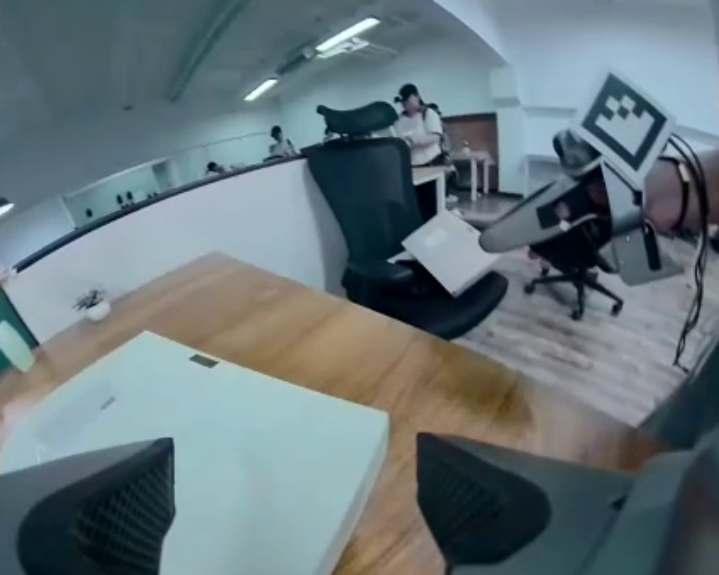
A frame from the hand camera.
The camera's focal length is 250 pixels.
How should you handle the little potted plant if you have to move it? Grip the pot gently, keep it upright
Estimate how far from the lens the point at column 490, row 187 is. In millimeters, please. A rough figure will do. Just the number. 4090
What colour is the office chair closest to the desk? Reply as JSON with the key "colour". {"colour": "black"}
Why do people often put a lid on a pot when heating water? A lid traps heat and steam, so the water boils sooner.
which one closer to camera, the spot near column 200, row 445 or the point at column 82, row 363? spot near column 200, row 445
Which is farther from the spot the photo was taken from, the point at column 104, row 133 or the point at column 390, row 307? point at column 104, row 133
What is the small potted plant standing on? The small potted plant is standing on the wooden desk.
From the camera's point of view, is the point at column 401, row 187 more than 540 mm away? Yes
